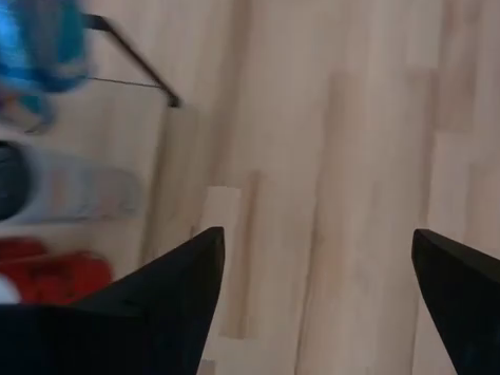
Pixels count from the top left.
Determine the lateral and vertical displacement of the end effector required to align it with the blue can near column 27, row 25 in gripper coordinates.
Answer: left 14.1 centimetres / up 7.3 centimetres
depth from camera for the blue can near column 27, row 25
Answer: 16.4 centimetres
